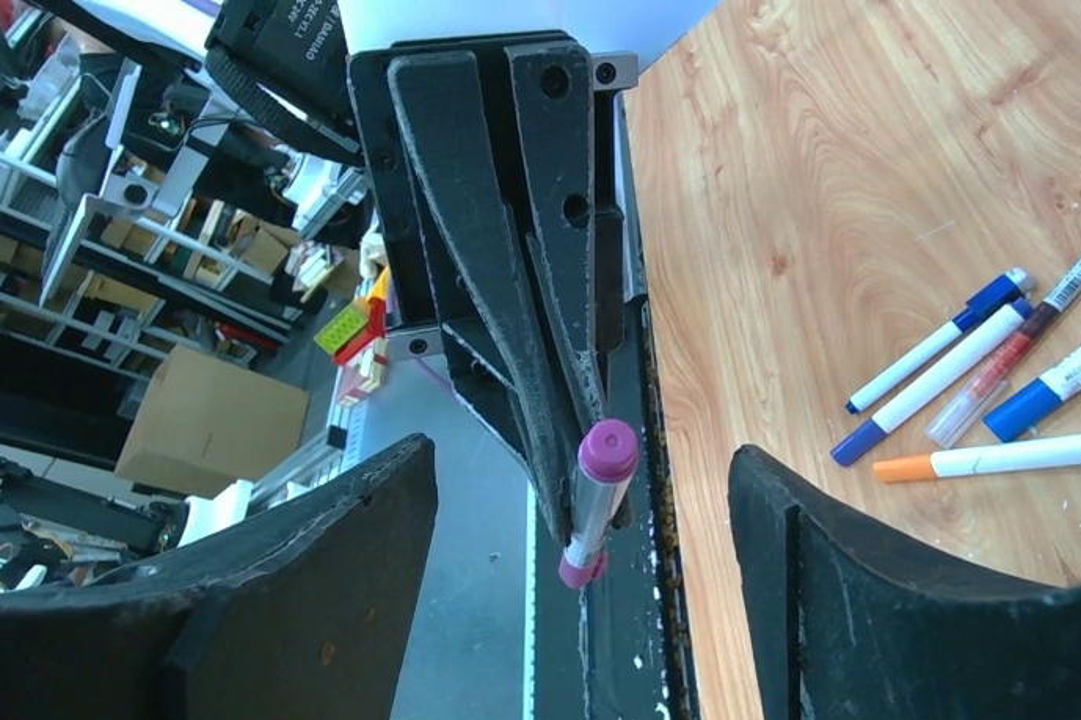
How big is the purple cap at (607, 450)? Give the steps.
Physical size ≈ 1.1 cm
Opposite edges: (607, 419), (607, 482)
Apparent size = 482 - 419 = 63 px
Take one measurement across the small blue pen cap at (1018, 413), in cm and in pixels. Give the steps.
Physical size ≈ 3.0 cm
Opposite edges: (993, 432), (1050, 391)
Apparent size = √((1050 - 993)² + (432 - 391)²) = 70 px
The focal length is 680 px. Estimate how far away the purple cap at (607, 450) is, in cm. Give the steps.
Distance = focal length × physical size / apparent size = 680 × 1.1 / 63 = 11.9 cm
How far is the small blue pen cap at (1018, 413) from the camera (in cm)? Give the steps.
Distance = focal length × physical size / apparent size = 680 × 3.0 / 70 = 29.1 cm
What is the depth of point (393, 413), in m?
0.818
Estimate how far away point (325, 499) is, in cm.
10.4
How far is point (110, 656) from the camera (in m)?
0.052
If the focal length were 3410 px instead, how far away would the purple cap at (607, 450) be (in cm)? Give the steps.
Distance = focal length × physical size / apparent size = 3410 × 1.1 / 63 = 59.5 cm
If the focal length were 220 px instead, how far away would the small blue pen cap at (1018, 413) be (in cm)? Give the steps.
Distance = focal length × physical size / apparent size = 220 × 3.0 / 70 = 9.4 cm
